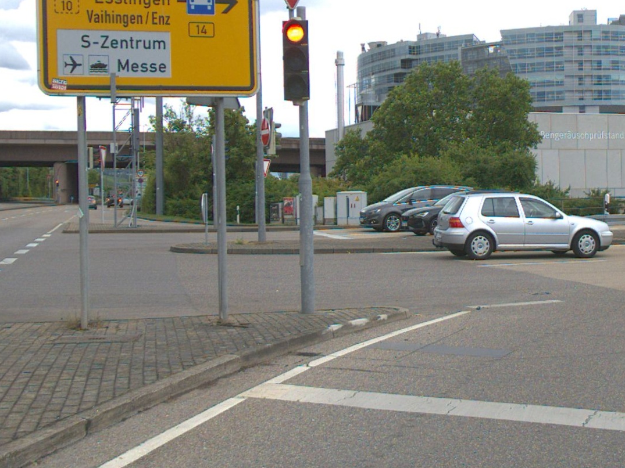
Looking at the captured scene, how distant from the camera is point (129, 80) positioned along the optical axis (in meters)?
10.0

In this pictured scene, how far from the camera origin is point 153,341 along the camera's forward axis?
914 centimetres

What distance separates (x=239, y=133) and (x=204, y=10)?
47459mm

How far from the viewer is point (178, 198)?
6247cm

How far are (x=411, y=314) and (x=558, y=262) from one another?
28.7 ft

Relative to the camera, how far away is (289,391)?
7.21m

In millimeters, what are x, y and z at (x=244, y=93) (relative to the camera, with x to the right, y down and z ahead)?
(-732, -1453, 10287)

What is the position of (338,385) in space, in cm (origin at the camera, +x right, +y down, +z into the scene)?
(21, 112, 741)

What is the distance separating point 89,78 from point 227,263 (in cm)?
1069

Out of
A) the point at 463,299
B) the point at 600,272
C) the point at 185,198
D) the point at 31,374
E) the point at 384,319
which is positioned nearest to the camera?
the point at 31,374

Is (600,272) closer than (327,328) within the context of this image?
No

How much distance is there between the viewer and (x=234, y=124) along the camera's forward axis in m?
57.1

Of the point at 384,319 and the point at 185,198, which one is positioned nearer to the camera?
the point at 384,319

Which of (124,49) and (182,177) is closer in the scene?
(124,49)

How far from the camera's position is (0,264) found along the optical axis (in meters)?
20.8

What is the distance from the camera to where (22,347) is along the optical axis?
899cm

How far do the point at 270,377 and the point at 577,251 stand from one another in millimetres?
14445

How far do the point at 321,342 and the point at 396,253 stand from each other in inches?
543

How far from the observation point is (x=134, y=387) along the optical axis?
6834 mm

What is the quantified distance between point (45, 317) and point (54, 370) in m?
4.83

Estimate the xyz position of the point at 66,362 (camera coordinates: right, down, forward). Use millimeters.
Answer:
(-1984, 993, 7961)

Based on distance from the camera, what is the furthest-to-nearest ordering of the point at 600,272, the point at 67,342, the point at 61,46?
the point at 600,272, the point at 61,46, the point at 67,342

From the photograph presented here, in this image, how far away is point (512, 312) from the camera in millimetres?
11869
